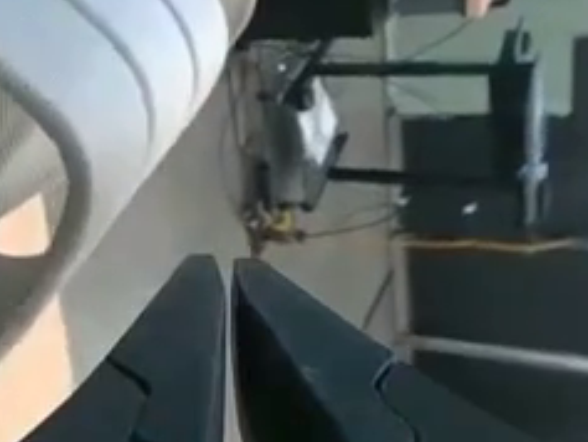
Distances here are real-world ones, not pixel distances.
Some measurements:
Please compute the straight-line distance between the spot at pixel (408, 8) and the spot at pixel (264, 95). A rough figure will do.
0.6m

i need the depth for the spot at pixel (576, 8)
A rough figure will do.
3.3m

camera to the spot at pixel (581, 391) distance pls
A rough figure will do.
5.2m

In this picture, how far from the camera is the spot at pixel (494, 366)? A rough figure will do.
5.3m

checking depth order, the spot at pixel (105, 326) or the spot at pixel (408, 8) nearer the camera?
the spot at pixel (105, 326)

